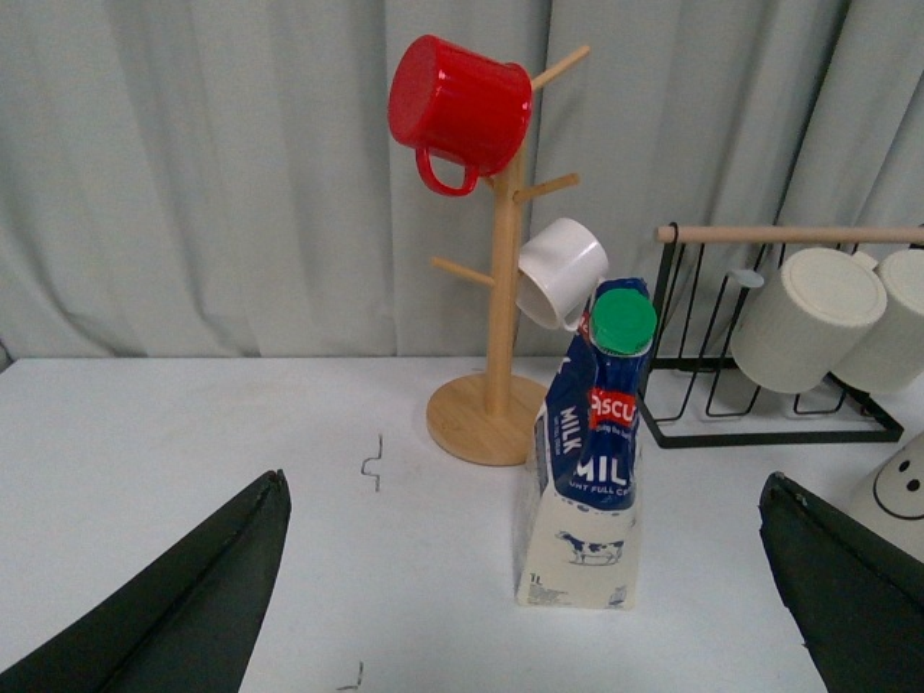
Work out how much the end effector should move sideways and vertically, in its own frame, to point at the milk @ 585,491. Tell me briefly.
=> It's 5.3 cm to the right and 13.3 cm down.
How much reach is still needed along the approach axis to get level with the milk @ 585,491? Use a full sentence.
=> The axial distance from the jaws to the milk @ 585,491 is 13.7 cm.
